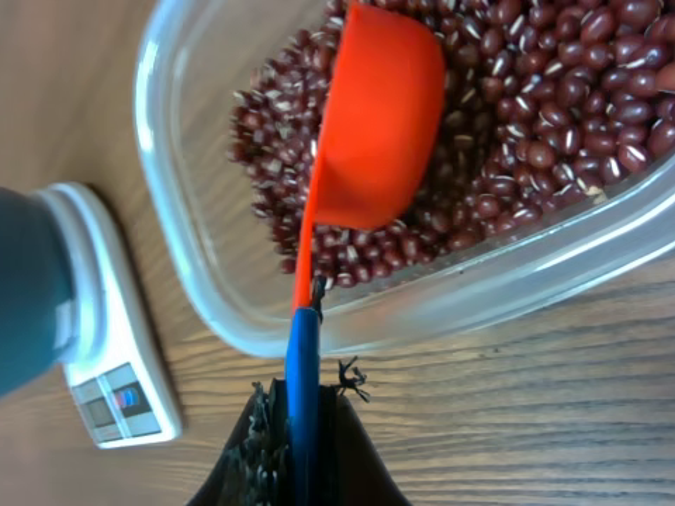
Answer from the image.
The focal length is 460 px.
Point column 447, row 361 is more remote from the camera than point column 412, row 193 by 1.9 in.
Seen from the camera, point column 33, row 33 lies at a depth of 15.9 in.
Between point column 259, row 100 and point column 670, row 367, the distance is 6.1 in.
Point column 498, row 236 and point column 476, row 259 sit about 0.4 in from each other.
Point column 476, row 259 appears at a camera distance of 5.4 in.
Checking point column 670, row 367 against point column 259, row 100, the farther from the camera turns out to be point column 259, row 100.
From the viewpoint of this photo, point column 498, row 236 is 5.2 in away.
